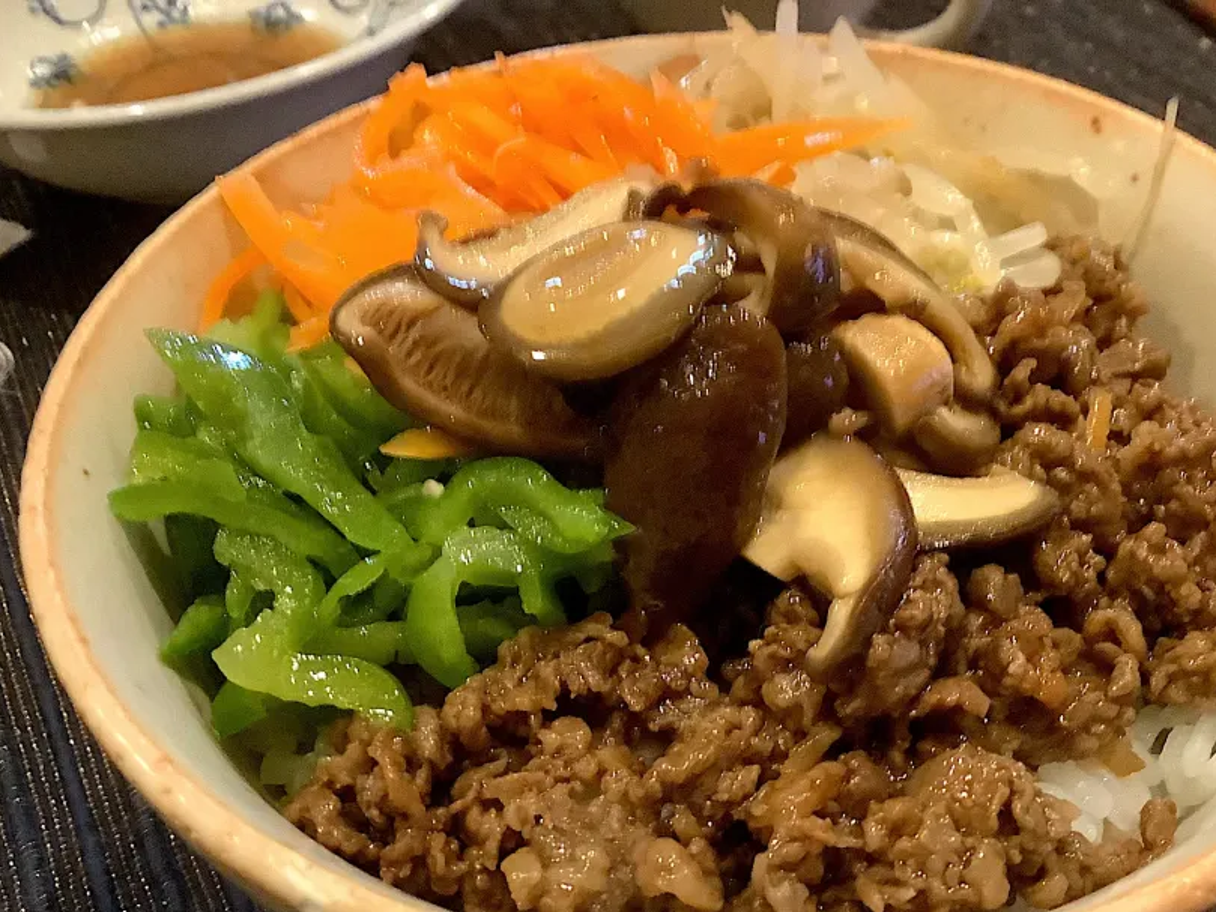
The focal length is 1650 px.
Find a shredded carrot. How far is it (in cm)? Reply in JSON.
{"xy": [495, 164], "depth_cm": 22.1}
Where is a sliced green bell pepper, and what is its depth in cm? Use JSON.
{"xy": [277, 436], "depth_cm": 18.9}
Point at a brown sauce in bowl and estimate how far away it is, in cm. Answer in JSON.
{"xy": [185, 62], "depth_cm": 32.8}
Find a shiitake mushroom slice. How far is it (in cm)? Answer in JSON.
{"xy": [693, 457], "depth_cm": 17.6}
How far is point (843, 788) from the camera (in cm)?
17.4
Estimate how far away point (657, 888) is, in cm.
16.3
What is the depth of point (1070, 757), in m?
0.186
